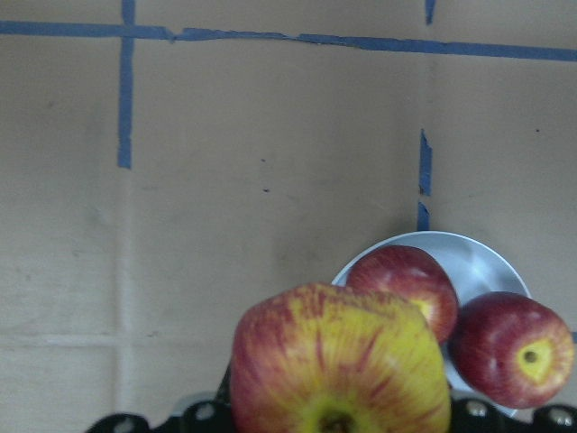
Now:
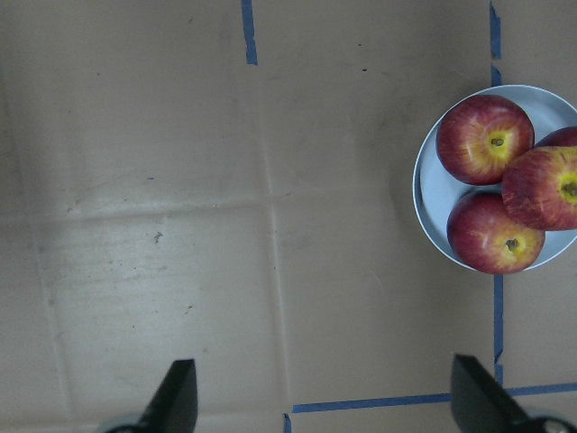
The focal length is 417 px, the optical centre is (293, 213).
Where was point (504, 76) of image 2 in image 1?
[432, 216]
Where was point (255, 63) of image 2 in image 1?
[128, 167]
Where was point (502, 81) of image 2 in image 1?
[430, 222]
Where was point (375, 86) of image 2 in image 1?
[277, 211]
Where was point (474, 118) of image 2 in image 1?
[384, 282]
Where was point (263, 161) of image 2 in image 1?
[123, 290]
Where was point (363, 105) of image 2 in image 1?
[260, 233]
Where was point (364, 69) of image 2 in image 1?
[266, 190]
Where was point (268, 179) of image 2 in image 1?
[127, 313]
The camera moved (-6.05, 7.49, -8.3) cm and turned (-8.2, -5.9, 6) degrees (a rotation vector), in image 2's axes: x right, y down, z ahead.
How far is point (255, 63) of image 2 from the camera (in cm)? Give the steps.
Same point in image 1: (128, 167)
Lens distortion: small
Corrected for the turn = (128, 167) rotated by (8.2, 5.9, -6) degrees = (166, 123)
Disparity in x = 166 − 255 = -89 px
Pixels from centre = 166 − 293 = -127 px
Depth = (focal length × move right − pixels from centre × move ahead) ÷ disparity = (417 × (-6.05) − (-127) × (-8.3)) ÷ (-89) = (-2522.85 − 1054.1) ÷ (-89) = -3576.95 ÷ (-89) = 40.2 cm
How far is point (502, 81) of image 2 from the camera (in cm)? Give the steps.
Same point in image 1: (430, 222)
Lens distortion: small
Corrected for the turn = (430, 222) rotated by (8.2, 5.9, -6) degrees = (478, 144)
Disparity in y = 144 − 81 = 63 px
Pixels from centre = 144 − 213 = -69 px
Depth = (focal length × move down − pixels from centre × move ahead) ÷ disparity = (417 × 7.49 − (-69) × (-8.3)) ÷ 63 = (3123.33 − 572.7) ÷ 63 = 2550.63 ÷ 63 = 40.5 cm
